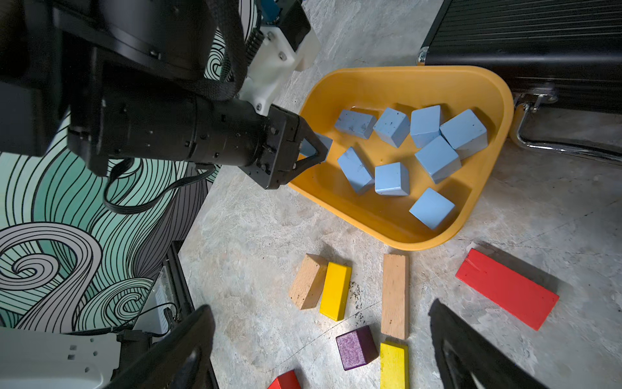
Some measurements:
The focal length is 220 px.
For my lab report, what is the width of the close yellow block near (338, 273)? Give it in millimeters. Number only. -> 30
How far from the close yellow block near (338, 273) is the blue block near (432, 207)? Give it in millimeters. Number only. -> 131
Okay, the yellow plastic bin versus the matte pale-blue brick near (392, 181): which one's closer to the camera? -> matte pale-blue brick
